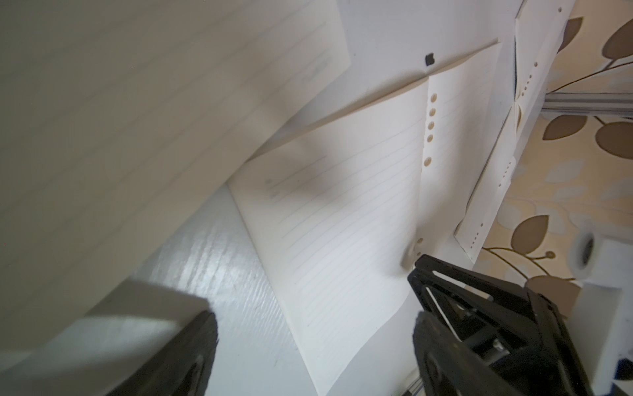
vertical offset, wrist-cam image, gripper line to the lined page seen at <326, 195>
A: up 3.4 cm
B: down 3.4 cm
A
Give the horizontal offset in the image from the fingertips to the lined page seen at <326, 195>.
right 0.6 cm
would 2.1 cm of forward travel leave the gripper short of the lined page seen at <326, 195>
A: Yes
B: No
A
